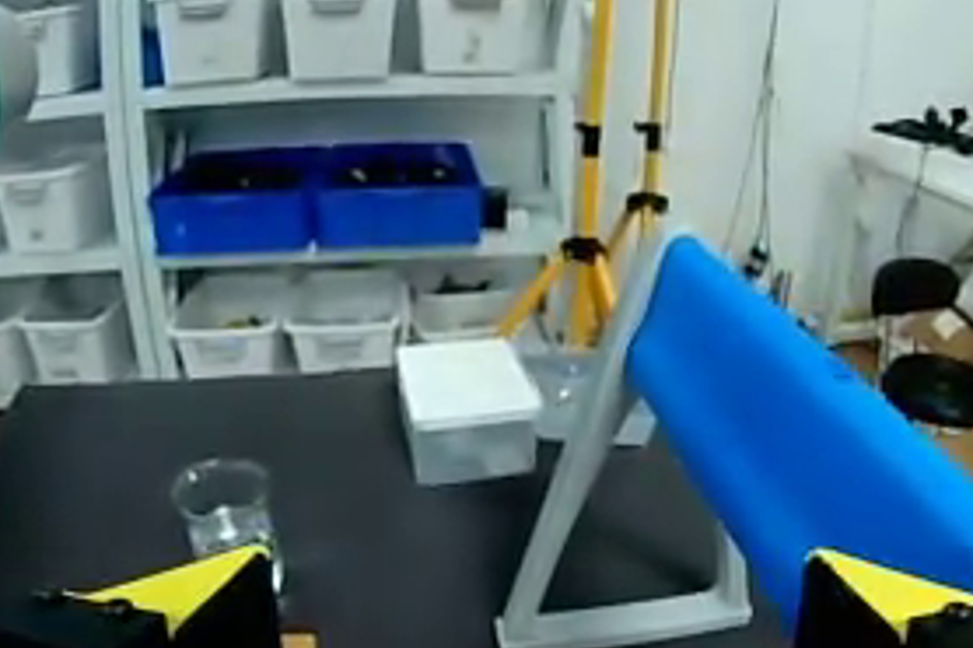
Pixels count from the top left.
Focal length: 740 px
The white box at (467, 408) less wide than 300 mm?
yes
How far from the camera would you say the white box at (467, 408) is?
578 mm
